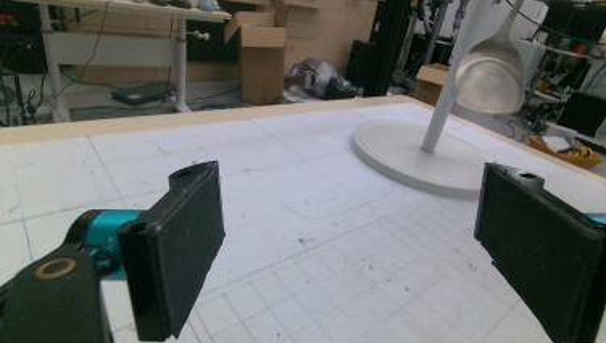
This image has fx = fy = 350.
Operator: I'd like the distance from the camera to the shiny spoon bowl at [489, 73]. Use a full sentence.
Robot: The distance from the camera to the shiny spoon bowl at [489, 73] is 37.7 cm.
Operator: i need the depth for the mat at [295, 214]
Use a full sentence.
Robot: The image puts the mat at [295, 214] at a depth of 31.7 cm.
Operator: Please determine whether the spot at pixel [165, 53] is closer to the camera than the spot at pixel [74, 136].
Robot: no
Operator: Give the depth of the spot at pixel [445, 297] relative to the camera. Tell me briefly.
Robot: The depth of the spot at pixel [445, 297] is 25.5 cm.
